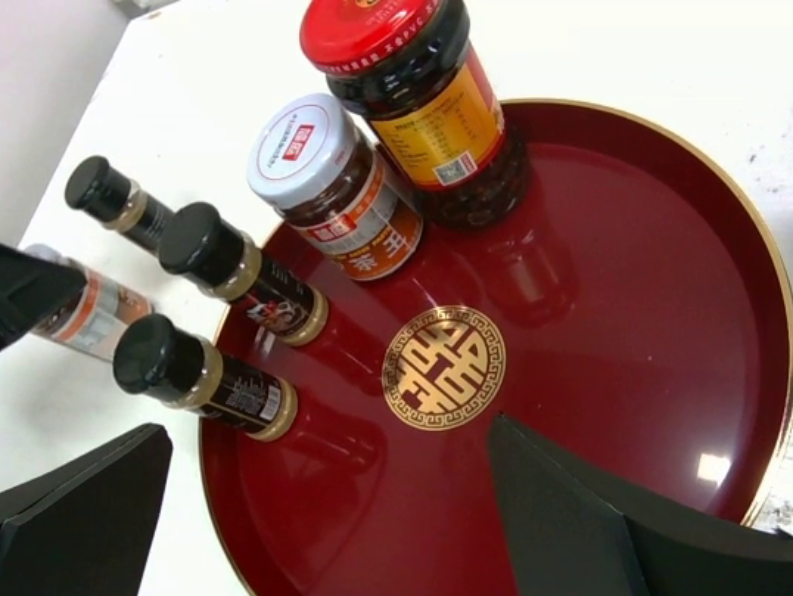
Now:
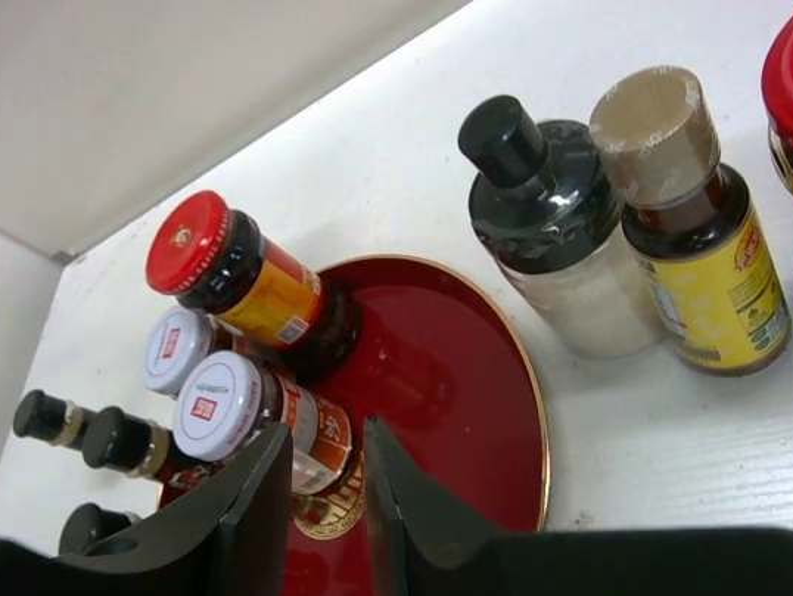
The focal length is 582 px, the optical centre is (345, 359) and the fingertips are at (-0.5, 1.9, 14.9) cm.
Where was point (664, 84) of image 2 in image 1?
out of view
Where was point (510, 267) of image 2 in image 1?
out of view
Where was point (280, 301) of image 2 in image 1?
[460, 126]
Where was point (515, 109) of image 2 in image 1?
out of view
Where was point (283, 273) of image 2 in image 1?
[477, 90]
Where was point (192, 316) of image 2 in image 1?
[335, 114]
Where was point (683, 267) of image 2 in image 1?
out of view
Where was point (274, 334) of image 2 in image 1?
[434, 168]
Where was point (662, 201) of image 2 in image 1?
out of view
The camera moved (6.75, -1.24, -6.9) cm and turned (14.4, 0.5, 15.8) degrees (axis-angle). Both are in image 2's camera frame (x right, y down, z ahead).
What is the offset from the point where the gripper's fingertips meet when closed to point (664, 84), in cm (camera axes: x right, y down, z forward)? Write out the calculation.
Match in image 1: out of view, so can't triangulate
Depth by eye ≈ 15.3 cm
Right of the camera = (x - centre x) × depth / focal length = (664 - 345) × 15.3 / 582 = 8.4 cm
Down from the camera = (y - centre y) × depth / focal length = (84 - 359) × 15.3 / 582 = -7.2 cm
From the fingertips = (right, down, depth) - fingertips = (8.4, -7.2, 15.3) - (-0.5, 1.9, 14.9) = (8.9, -9.1, 0.4) cm
Would closing now pinch that exact spot? no
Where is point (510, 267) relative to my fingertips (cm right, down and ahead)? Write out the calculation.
Match in image 1: out of view, so can't triangulate
Depth by eye ≈ 23.6 cm
Right of the camera = (x - centre x) × depth / focal length = (510 - 345) × 23.6 / 582 = 6.7 cm
Down from the camera = (y - centre y) × depth / focal length = (267 - 359) × 23.6 / 582 = -3.7 cm
From the fingertips = (right, down, depth) - fingertips = (6.7, -3.7, 23.6) - (-0.5, 1.9, 14.9) = (7.2, -5.6, 8.7) cm
Would closing now pinch that exact spot? no
